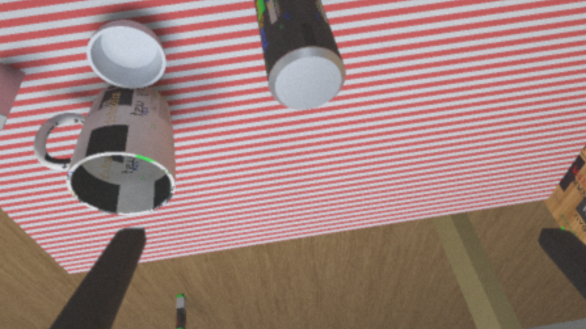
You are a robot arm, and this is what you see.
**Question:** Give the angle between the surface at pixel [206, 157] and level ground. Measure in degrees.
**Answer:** 0 degrees

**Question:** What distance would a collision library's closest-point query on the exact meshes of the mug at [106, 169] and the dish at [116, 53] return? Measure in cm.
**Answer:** 1 centimeter

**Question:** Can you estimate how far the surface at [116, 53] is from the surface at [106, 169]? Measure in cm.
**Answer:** 12 centimeters

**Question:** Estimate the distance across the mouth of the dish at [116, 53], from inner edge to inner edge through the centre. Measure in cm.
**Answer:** 6 centimeters

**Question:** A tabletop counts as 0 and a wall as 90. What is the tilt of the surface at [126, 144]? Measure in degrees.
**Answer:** 89 degrees

